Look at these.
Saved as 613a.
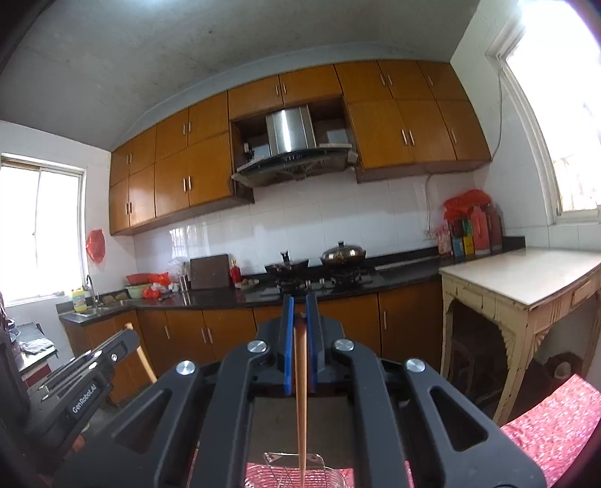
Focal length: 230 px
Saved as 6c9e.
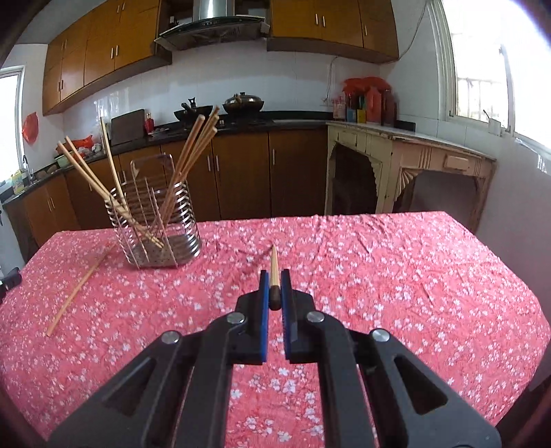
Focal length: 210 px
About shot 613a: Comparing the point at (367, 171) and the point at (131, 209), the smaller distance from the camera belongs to the point at (367, 171).
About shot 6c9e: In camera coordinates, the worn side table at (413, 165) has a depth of 0.63 m.
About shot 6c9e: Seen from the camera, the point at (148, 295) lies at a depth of 0.25 m.
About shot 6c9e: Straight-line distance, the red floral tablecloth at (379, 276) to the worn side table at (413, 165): 0.57 m.
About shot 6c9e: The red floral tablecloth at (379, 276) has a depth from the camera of 0.29 m.
